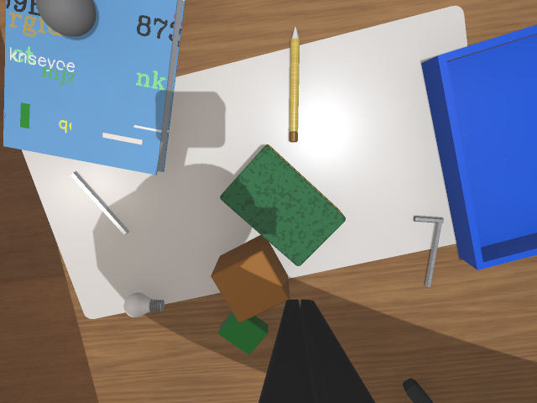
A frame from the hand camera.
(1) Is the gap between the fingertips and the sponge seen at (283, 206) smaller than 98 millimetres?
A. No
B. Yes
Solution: A
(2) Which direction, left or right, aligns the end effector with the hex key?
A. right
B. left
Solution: A
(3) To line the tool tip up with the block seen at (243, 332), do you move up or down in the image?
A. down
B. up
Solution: A
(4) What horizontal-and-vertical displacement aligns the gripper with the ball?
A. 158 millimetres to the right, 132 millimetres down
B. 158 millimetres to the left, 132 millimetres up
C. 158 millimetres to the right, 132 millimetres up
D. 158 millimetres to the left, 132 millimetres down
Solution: B
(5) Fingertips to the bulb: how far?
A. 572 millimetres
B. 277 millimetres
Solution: B
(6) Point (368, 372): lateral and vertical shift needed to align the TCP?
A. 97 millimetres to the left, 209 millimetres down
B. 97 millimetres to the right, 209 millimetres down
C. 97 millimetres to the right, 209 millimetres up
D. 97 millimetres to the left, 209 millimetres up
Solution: B
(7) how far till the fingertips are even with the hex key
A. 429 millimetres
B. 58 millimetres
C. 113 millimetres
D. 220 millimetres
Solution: D
